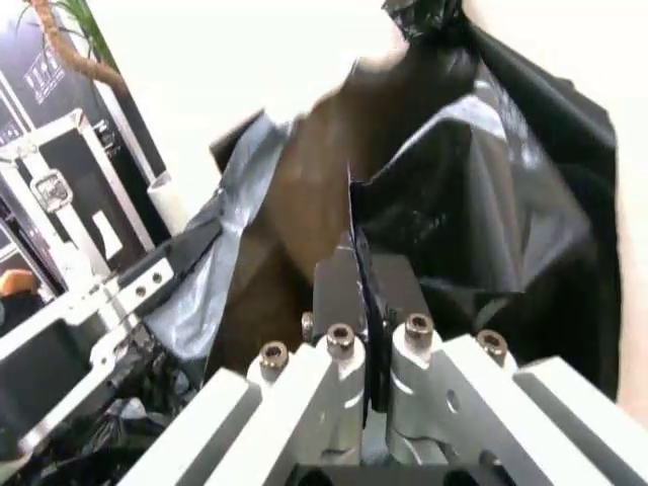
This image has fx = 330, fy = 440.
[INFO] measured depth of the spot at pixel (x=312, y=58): 0.463 meters
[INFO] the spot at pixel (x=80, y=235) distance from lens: 0.986 meters
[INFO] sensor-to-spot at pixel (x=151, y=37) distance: 0.597 meters
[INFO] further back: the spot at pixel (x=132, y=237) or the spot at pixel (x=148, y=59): the spot at pixel (x=132, y=237)
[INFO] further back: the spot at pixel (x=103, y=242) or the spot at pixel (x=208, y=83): the spot at pixel (x=103, y=242)
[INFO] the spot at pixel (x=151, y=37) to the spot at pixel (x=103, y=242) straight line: 0.654 meters
